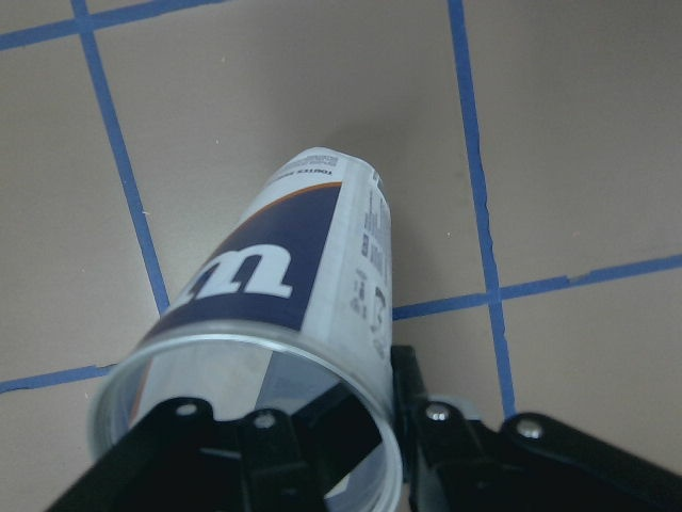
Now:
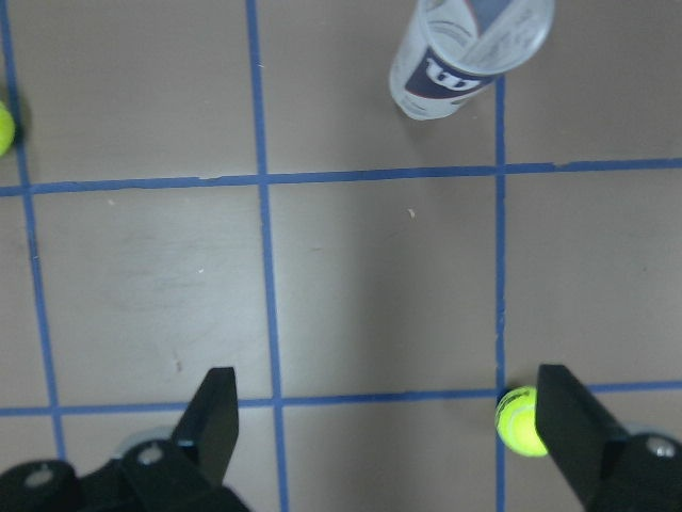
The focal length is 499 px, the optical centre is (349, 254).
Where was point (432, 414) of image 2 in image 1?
out of view
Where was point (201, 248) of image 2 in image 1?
hidden
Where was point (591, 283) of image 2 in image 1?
[636, 419]
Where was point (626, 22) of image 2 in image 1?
[647, 67]
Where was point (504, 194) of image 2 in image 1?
[502, 327]
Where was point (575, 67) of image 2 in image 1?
[581, 143]
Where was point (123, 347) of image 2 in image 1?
out of view
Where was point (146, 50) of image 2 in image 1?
out of view
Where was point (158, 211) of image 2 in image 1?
[53, 413]
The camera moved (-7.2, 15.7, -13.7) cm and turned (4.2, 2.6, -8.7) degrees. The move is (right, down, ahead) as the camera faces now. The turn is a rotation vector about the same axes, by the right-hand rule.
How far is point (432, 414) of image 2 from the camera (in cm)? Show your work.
Same point in image 1: out of view, so can't triangulate
Estimated depth ≈ 53.5 cm
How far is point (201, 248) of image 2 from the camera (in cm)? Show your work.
Same point in image 1: hidden, so can't triangulate
Estimated depth ≈ 50.7 cm
